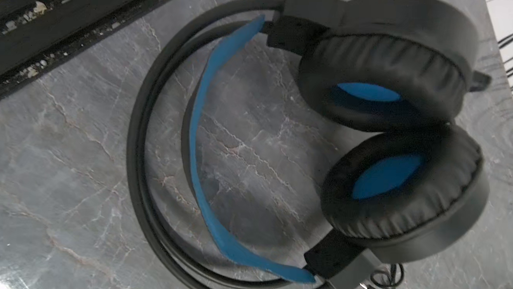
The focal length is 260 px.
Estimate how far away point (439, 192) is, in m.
0.141
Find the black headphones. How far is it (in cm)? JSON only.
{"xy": [388, 48], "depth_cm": 13.8}
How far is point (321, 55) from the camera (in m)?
0.157
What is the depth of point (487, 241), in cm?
33.7
